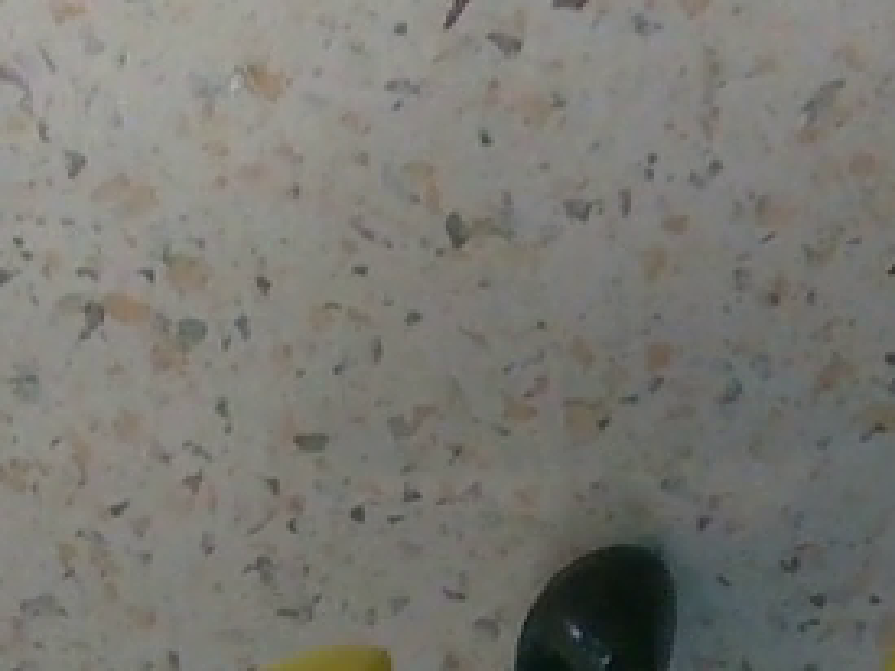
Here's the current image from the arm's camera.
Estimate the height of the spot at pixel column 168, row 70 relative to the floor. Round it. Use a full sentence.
Measured up from the floor, the spot at pixel column 168, row 70 is at 0 centimeters.

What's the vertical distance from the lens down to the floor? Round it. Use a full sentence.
The lens's height over the floor is 12 centimeters.

